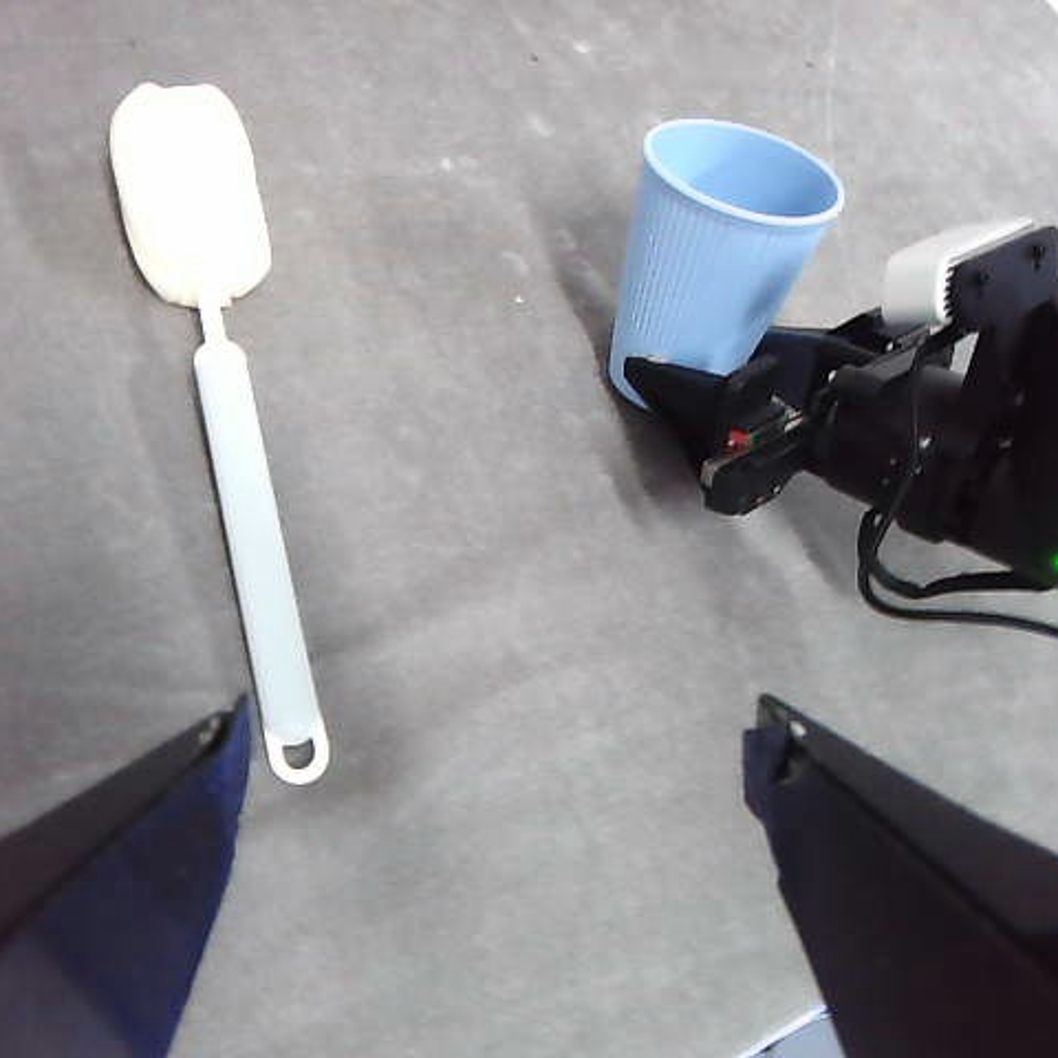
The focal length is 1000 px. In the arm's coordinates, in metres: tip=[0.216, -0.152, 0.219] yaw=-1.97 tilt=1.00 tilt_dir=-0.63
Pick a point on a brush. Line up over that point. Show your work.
Brush: pixel (230, 472)
Where the gripper would land: (265, 1001)
Offset right in the picture ≈ -0.038 m
Offset up in the picture ≈ 0.166 m
Picture right, in the arm's axes = (cos(yaw), sin(yaw)) = (cos(-1.97), sin(-1.97)) = (-0.389, -0.921)
Picture up, in the arm's axes = (-sin(yaw), cos(yaw)) = (0.921, -0.389)
Move = offset right · picture right + offset up · picture up = -0.038 · (-0.389, -0.921) + 0.166 · (0.921, -0.389) = (0.168, -0.030) m
New position = tip + move = (0.216, -0.152) + (0.168, -0.030) = (0.384, -0.182) m
Distance to move = √(0.168² + (-0.030)²) = 0.171 m
Lined up to begin with (within 0.02 m)? 0.171 ≥ 0.02, so no
